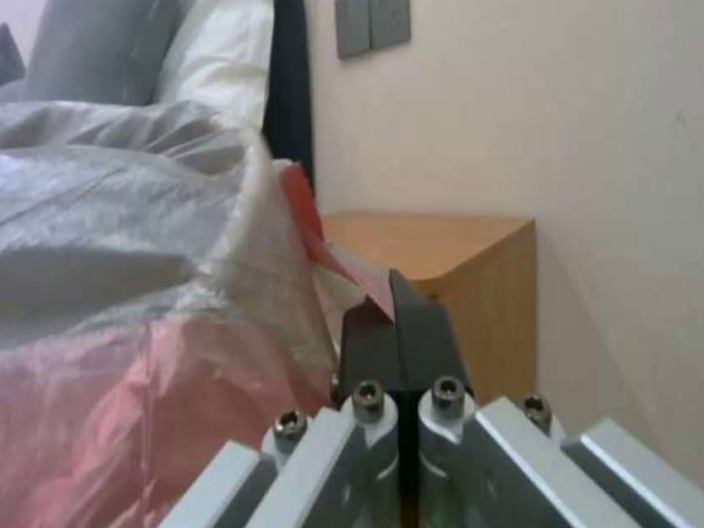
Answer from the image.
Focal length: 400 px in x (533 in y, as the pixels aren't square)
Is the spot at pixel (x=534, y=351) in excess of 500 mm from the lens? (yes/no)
yes

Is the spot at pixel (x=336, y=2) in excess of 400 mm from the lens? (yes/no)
yes

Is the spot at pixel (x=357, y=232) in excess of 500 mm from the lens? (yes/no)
yes

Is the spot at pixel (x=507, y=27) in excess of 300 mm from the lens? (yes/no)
yes

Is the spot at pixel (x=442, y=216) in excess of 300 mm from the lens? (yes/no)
yes

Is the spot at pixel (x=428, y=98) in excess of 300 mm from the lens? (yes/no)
yes

